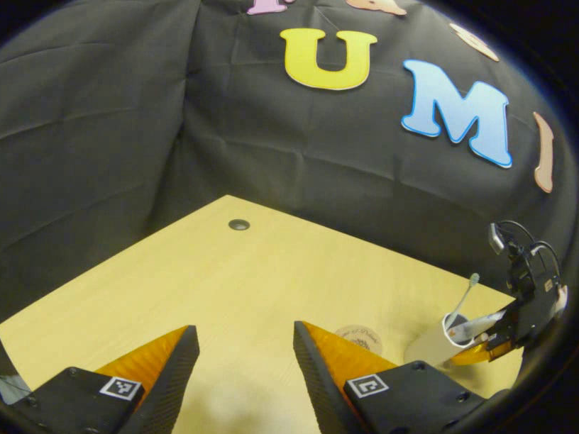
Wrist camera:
the surface at (x=130, y=117) camera range: 0.57 m.
the surface at (x=81, y=363) vs the surface at (x=277, y=84) closest: The surface at (x=81, y=363).
depth at the surface at (x=387, y=167): 0.67 m.
depth of the surface at (x=162, y=139): 0.76 m.
